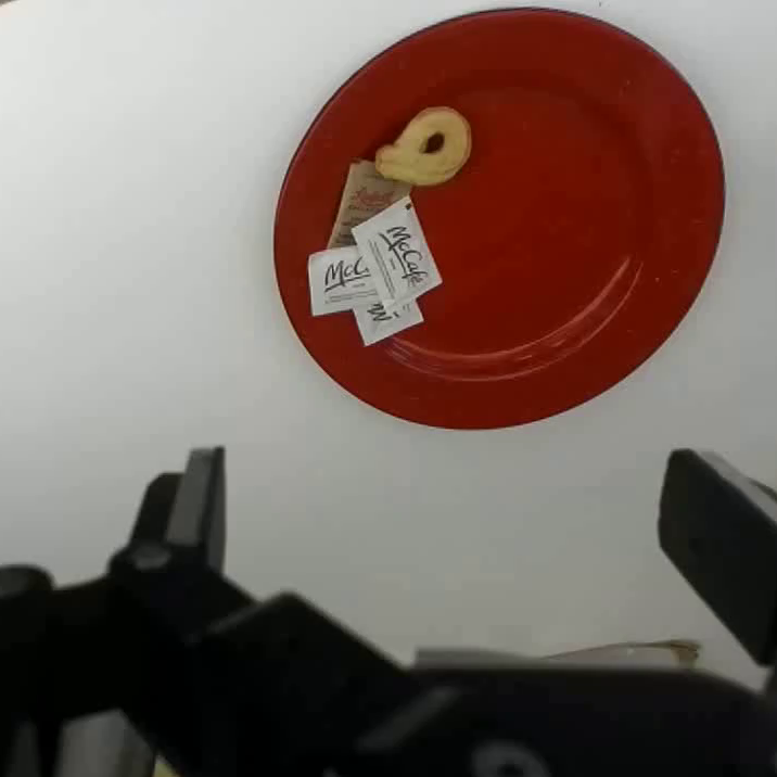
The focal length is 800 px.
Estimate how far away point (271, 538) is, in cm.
62.3
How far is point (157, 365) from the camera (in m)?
0.547
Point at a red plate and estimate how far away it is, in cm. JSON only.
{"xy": [575, 215], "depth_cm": 48.1}
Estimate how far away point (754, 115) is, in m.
0.450
